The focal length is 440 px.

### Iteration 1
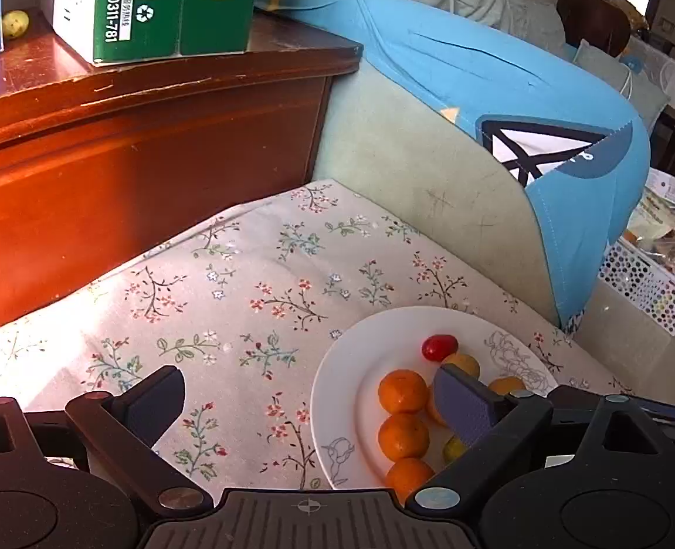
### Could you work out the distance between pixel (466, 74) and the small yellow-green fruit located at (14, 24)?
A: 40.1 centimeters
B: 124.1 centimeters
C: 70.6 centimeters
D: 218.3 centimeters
A

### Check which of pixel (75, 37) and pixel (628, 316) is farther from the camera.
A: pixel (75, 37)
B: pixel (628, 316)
B


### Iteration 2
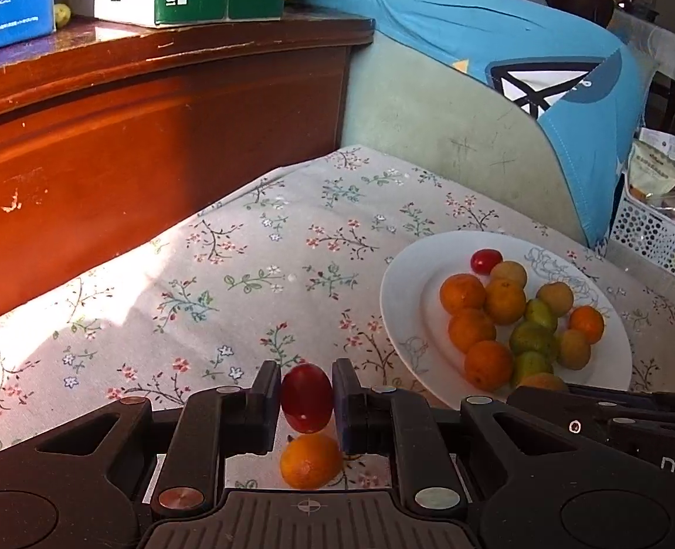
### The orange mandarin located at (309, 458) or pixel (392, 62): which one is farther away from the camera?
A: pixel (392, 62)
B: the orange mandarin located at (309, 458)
A


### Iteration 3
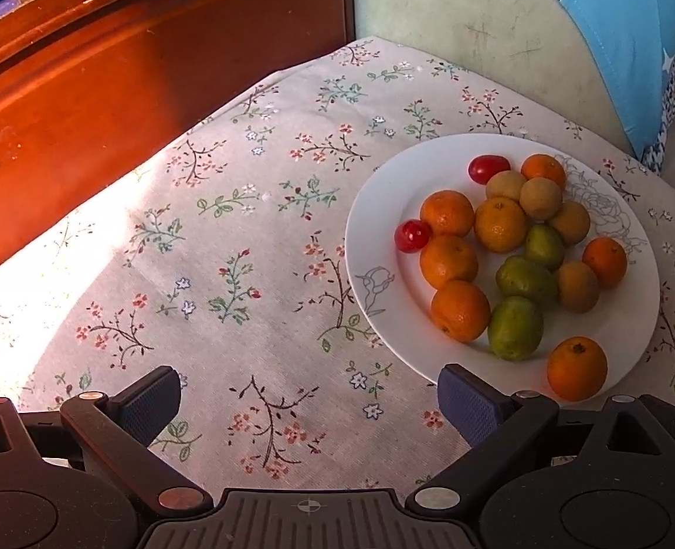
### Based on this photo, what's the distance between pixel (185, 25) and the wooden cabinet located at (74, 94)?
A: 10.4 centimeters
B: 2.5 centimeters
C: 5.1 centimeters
A

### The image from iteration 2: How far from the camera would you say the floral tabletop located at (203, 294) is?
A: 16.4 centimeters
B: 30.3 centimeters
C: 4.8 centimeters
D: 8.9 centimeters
B

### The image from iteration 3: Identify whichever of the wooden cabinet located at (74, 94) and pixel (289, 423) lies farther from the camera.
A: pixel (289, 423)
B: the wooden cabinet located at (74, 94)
B

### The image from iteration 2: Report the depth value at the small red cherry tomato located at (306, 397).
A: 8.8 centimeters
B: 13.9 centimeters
B

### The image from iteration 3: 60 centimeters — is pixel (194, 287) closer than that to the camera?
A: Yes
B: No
A

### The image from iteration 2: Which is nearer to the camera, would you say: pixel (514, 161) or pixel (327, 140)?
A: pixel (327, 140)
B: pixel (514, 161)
B

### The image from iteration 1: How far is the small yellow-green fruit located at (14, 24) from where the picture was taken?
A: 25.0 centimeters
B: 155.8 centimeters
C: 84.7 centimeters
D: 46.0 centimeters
A

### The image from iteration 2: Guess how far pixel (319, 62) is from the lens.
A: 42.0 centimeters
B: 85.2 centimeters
A

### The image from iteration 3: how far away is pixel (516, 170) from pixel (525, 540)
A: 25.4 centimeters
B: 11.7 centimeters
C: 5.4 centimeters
A

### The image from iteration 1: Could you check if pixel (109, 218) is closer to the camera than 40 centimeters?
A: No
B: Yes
B

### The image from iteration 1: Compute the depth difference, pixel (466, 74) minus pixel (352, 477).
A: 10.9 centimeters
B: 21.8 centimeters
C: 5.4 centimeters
A

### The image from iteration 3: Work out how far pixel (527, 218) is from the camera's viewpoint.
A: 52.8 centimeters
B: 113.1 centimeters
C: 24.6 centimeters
C

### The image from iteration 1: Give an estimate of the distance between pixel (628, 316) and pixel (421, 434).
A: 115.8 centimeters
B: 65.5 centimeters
A

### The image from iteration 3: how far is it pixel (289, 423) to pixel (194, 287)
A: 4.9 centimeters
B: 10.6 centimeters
B

